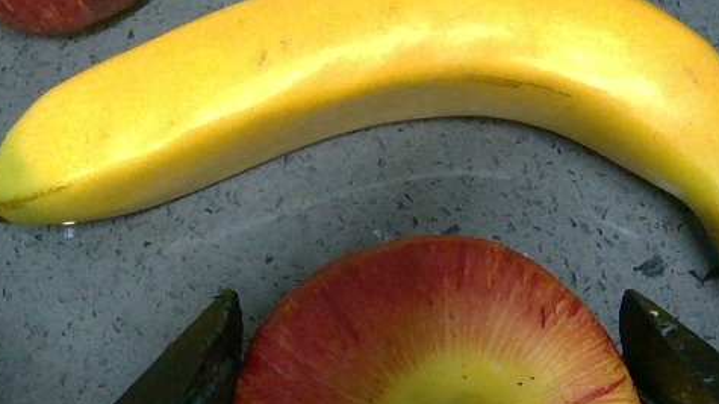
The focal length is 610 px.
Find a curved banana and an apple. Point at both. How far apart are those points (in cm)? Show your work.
Curved banana: pixel (551, 47), depth ≈ 13.7 cm
Apple: pixel (430, 386), depth ≈ 8.0 cm
Offset in the image plane ≈ 6.7 cm
Depth offset = 13.7 - 8.0 = 5.7 cm
Total distance = √(offset in the image plane² + depth offset²) = √(6.7² + 5.7²) = 8.8 cm
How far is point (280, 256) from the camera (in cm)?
15.3
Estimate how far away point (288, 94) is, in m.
0.14
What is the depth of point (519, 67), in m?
0.14
